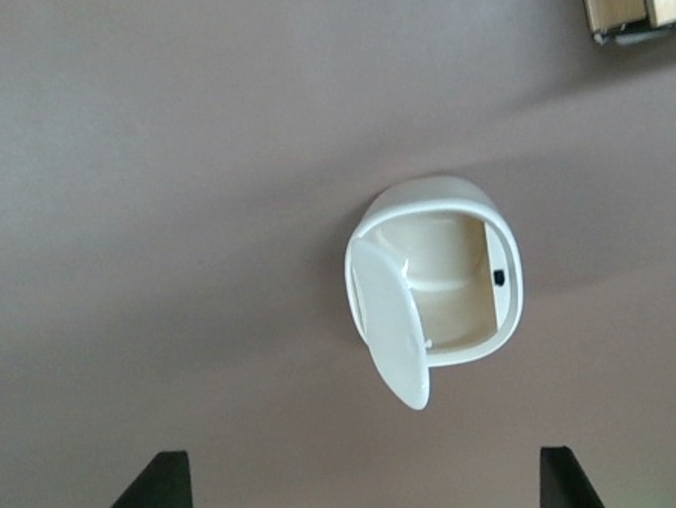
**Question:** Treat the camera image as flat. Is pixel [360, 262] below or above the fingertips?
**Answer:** Above.

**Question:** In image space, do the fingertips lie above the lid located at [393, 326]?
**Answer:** No.

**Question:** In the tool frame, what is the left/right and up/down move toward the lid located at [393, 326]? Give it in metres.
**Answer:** 0.003 m to the left, then 0.048 m down.

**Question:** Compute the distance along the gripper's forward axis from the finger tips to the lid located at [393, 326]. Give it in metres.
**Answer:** 0.283 m.

